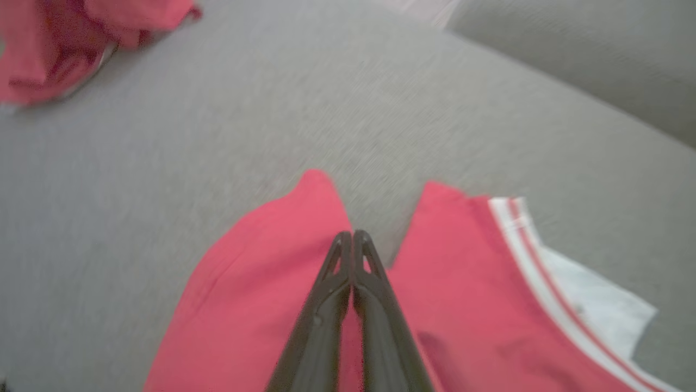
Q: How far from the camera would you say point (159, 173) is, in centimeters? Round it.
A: 22 cm
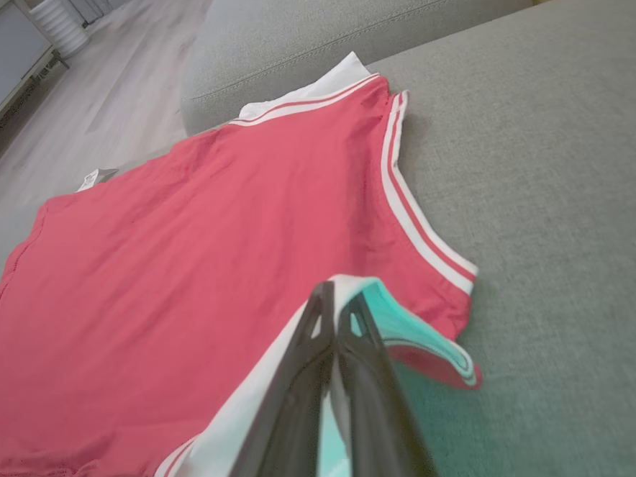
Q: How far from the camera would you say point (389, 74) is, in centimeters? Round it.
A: 33 cm
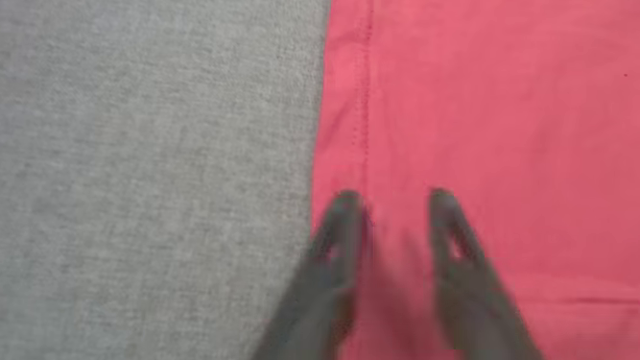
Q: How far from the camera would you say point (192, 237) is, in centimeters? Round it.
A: 14 cm
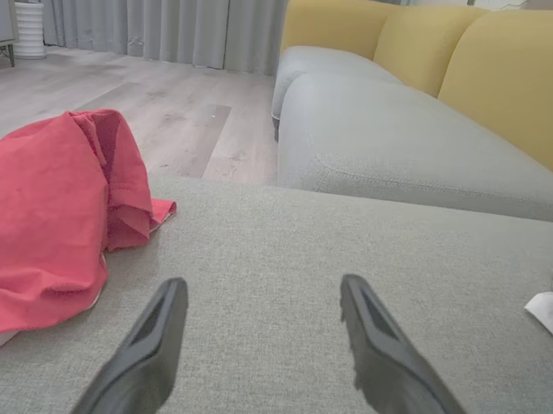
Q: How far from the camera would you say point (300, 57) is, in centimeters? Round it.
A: 214 cm
